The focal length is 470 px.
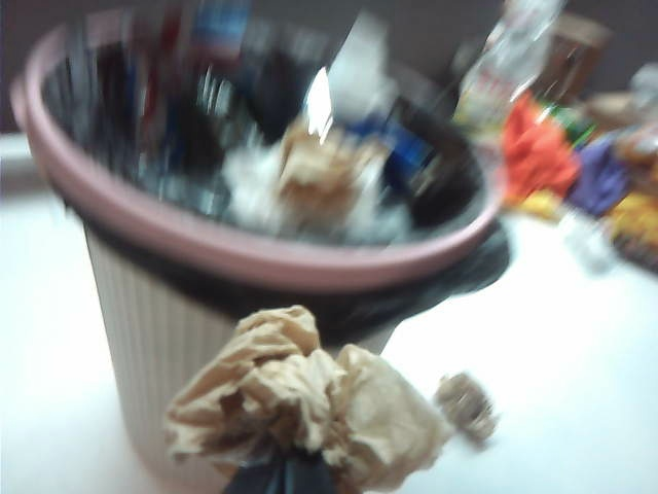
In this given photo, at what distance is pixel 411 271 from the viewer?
19.6 centimetres

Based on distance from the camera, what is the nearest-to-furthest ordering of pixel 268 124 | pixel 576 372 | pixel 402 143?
1. pixel 268 124
2. pixel 402 143
3. pixel 576 372

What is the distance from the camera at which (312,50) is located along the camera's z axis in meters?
0.342

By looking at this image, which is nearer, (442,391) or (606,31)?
(442,391)

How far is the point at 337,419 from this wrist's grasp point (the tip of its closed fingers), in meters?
0.010

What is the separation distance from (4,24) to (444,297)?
0.554 metres

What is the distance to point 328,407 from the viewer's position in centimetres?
9.4

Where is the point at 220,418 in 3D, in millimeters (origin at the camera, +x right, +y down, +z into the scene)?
(-24, 35, 96)

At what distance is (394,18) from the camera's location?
0.768m

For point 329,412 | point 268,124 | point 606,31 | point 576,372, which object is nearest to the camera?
point 329,412

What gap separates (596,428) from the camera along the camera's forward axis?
1.612 feet

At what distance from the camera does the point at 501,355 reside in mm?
538

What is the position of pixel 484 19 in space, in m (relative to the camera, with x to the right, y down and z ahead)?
(0.277, -0.433, 0.886)

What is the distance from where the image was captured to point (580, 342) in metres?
0.590

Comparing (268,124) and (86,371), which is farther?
(86,371)

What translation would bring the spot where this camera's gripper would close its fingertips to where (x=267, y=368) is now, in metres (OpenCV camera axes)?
(-0.005, -0.013, 0.001)

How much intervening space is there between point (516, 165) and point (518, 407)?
472 mm

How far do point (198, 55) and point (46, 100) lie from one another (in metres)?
0.088

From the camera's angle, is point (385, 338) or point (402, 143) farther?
point (402, 143)

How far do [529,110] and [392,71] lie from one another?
253 mm

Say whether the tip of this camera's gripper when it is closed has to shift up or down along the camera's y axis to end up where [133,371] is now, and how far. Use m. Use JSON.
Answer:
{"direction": "down", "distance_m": 0.035}

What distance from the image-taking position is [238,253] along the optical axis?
0.561ft

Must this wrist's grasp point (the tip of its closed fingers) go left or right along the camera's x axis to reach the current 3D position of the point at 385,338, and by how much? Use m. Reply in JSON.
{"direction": "right", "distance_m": 0.036}

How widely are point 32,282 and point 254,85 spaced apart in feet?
1.114

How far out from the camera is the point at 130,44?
276 mm

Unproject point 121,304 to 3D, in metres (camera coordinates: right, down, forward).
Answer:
(-0.110, 0.028, 0.239)

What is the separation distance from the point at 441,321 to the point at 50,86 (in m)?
0.458
